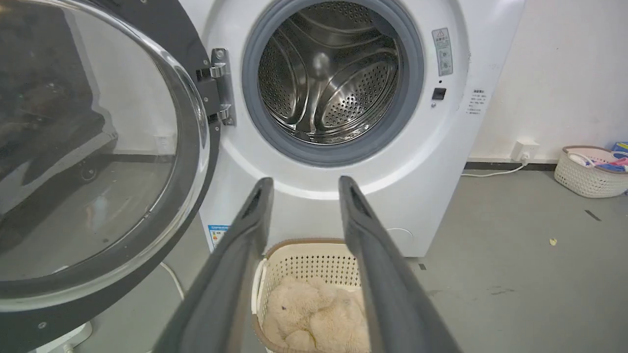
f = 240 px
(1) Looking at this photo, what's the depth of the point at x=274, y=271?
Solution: 55.5 centimetres
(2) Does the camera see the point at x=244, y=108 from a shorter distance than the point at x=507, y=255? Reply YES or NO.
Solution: YES
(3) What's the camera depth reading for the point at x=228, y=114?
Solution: 47.4 centimetres
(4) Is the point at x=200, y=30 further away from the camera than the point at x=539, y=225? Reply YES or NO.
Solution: NO
